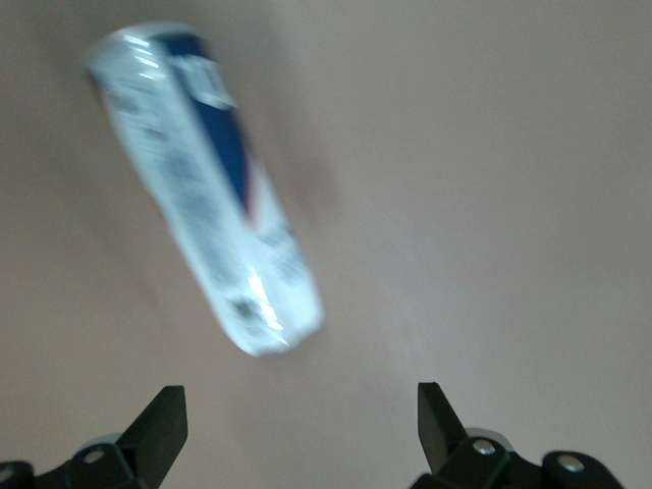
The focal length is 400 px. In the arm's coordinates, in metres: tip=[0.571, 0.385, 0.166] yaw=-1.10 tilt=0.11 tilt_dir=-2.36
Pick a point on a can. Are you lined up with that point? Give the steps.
Can: pixel (168, 102)
Spot straight below the gripper: (305, 309)
Gap right in the image ≈ -0.068 m
Gap up in the image ≈ 0.123 m
Image right, in the arm's axes = (cos(yaw), sin(yaw)) = (cos(-1.10), sin(-1.10)) = (0.454, -0.891)
Image up, in the arm's axes = (-sin(yaw), cos(yaw)) = (0.891, 0.454)
Move = gap right × image right + gap up × image up = -0.068 × (0.454, -0.891) + 0.123 × (0.891, 0.454) = (0.079, 0.116) m
New position = tip + move = (0.571, 0.385) + (0.079, 0.116) = (0.650, 0.501) m
Length of the move = √(0.079² + 0.116²) = 0.140 m
Lined up (within 0.02 m)? 0.140 ≥ 0.02, so no
